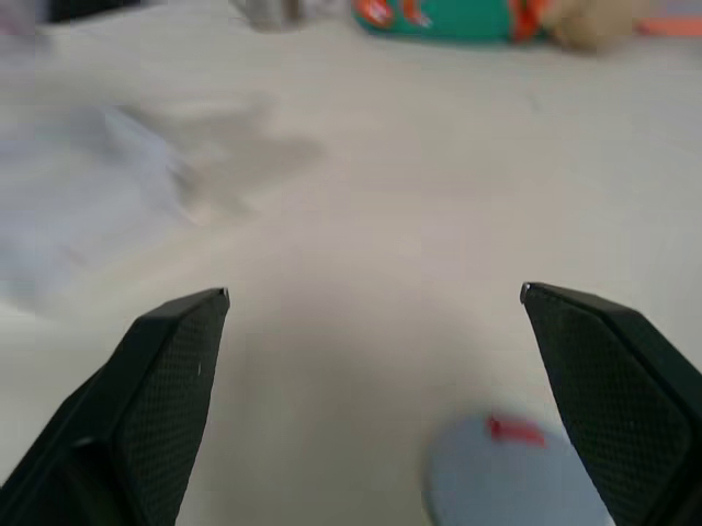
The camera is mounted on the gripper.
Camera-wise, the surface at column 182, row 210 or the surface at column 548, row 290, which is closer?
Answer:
surface at column 548, row 290
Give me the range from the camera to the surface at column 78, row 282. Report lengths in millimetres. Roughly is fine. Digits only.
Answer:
207
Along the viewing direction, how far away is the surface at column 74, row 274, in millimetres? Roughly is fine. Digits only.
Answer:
210
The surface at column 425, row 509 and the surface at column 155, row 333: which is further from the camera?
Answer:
surface at column 425, row 509
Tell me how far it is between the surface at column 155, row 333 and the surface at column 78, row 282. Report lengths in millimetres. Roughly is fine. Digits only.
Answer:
167
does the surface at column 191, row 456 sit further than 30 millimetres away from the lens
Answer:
yes
